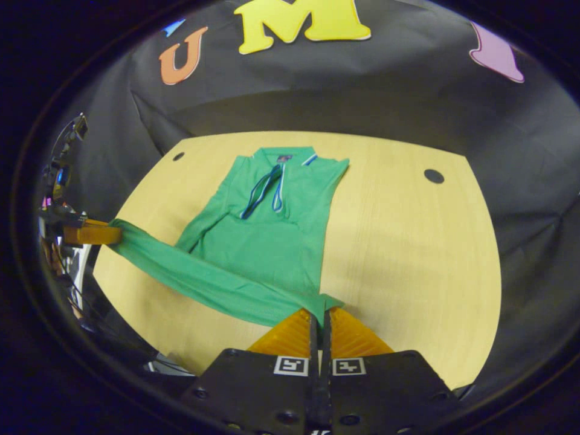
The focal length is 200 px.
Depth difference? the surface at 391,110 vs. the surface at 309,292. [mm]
102

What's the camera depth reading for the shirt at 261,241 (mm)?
332

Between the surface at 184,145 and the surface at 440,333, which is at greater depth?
surface at 184,145

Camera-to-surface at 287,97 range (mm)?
436

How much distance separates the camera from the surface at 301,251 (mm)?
307

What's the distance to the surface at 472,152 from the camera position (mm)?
343

